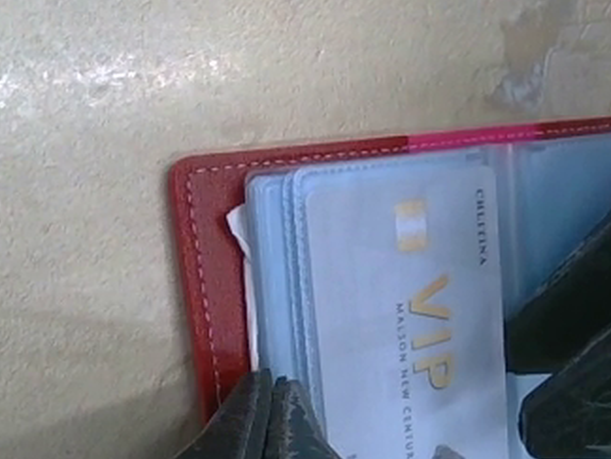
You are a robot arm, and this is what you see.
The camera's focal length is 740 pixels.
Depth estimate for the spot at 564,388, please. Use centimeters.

14.5 cm

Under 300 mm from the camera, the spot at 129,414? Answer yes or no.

Yes

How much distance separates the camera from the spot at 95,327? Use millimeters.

137 mm

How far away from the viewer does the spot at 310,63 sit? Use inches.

6.4 in

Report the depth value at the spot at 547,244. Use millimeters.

189 mm

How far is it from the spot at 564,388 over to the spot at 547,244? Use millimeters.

53 mm

